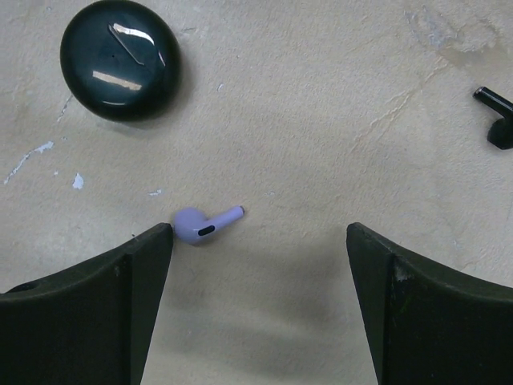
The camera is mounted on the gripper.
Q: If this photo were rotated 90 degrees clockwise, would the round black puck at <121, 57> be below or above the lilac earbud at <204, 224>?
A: above
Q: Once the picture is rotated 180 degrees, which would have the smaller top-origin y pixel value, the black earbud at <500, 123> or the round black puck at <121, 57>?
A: the black earbud
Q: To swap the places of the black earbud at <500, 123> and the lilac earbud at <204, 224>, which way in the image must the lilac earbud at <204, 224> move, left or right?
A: right
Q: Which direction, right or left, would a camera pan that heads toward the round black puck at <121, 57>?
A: left
